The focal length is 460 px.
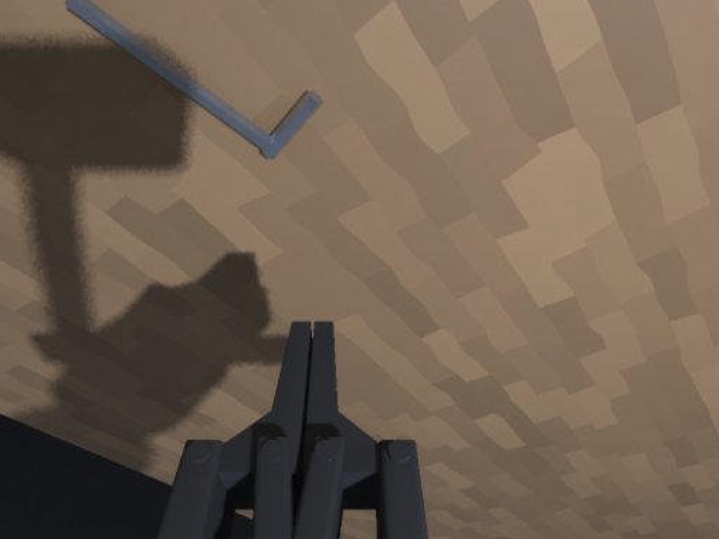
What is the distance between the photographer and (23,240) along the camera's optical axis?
0.725ft

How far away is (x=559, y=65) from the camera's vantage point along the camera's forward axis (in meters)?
0.162

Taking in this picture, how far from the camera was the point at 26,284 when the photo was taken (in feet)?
0.792

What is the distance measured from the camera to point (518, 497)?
42.1 cm

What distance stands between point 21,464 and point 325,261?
2.182 meters

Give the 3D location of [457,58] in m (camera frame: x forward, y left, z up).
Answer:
(0.161, -0.034, 0.073)

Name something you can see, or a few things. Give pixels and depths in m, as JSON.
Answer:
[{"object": "hex key", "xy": [194, 87], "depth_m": 0.164}]

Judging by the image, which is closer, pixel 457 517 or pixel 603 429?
pixel 603 429

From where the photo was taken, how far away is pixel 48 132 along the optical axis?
0.182 metres

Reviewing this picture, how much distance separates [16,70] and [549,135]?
0.649 ft

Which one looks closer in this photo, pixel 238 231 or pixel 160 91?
pixel 160 91

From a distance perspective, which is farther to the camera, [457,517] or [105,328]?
[457,517]

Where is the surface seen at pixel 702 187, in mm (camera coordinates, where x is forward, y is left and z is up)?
(195, -144, 34)

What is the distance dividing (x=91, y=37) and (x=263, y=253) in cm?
10.7

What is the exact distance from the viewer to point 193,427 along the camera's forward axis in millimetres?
343

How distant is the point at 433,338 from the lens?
266mm

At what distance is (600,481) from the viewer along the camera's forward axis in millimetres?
395

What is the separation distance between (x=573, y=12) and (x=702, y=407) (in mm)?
289
